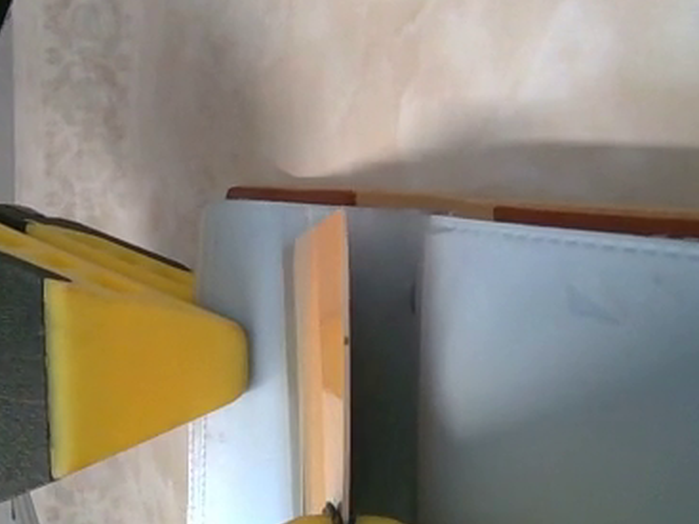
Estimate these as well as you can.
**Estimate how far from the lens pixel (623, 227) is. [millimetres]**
80 millimetres or so.

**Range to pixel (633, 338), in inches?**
Depth: 2.9 inches.

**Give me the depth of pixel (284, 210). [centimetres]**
Estimated at 14.0 centimetres.

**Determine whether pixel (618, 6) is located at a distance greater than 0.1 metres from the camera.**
no

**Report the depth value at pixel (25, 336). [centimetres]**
12.8 centimetres from the camera.

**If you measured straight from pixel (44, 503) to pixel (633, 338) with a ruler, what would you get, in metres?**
Estimated: 0.504 metres.

